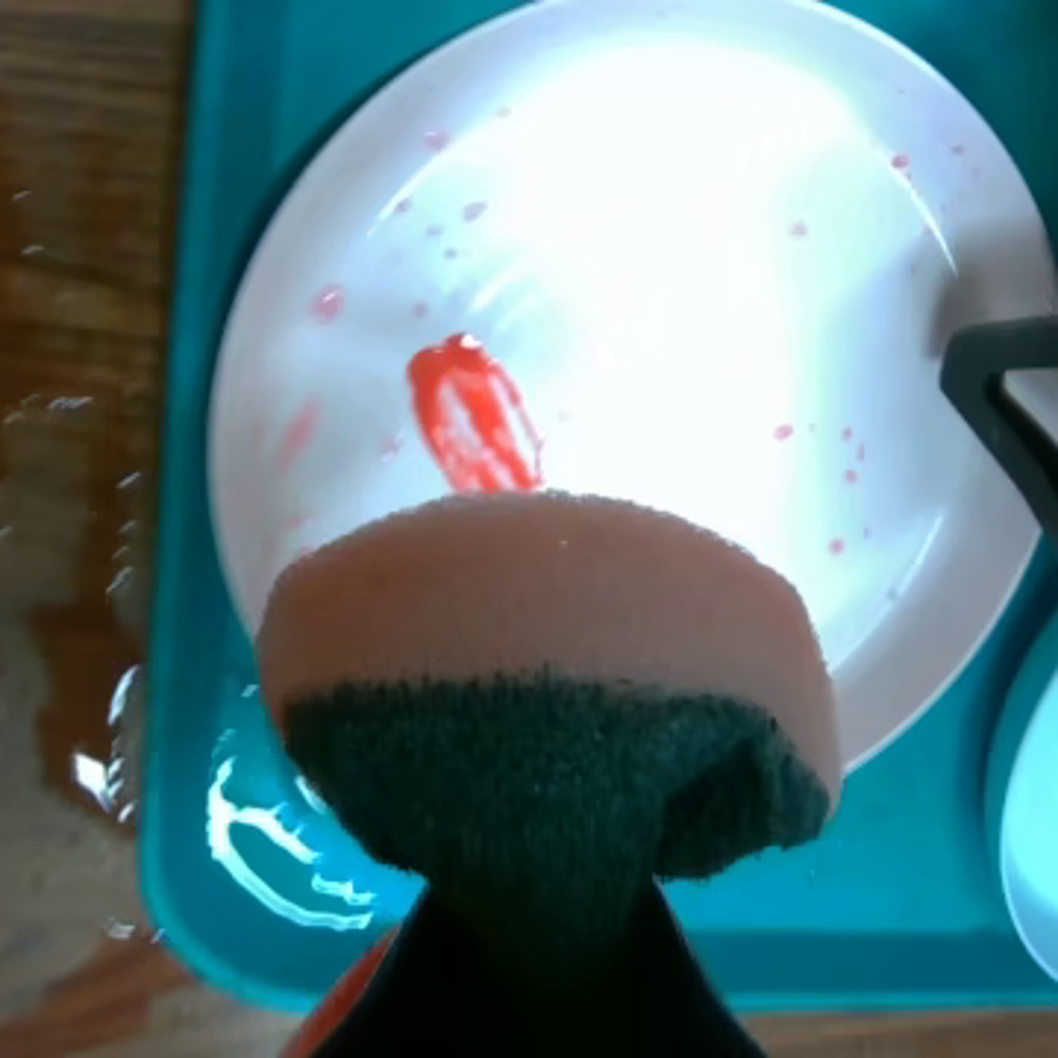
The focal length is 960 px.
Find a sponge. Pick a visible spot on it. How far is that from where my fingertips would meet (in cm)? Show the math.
Where the fingertips would meet: pixel (528, 870), depth ≈ 9.5 cm
Sponge: pixel (545, 677), depth ≈ 7.1 cm
Forward = object depth − fingertip depth = 7.1 − 9.5 = -2.4 cm
Right of the fingertips ≈ 0.1 cm
Down from the fingertips ≈ -2.3 cm
Straight-line distance = √(forward² + right² + down²) = √((-2.4)² + 0.1² + (-2.3)²) = 3.3 cm
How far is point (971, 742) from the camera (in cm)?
27.1
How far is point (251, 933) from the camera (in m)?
0.235
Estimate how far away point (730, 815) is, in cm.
8.1
